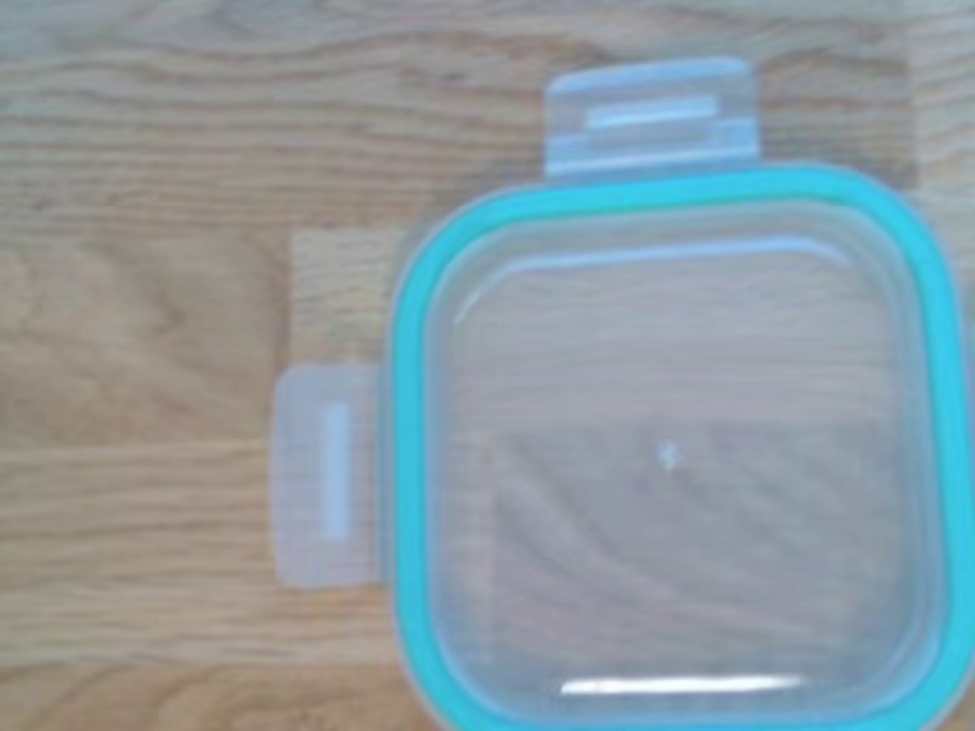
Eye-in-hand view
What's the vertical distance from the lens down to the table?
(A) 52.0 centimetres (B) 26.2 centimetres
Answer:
B
